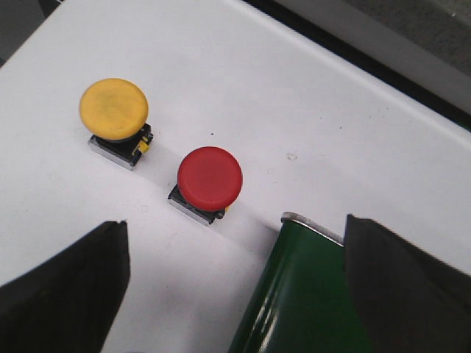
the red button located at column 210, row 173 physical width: 3.8 cm
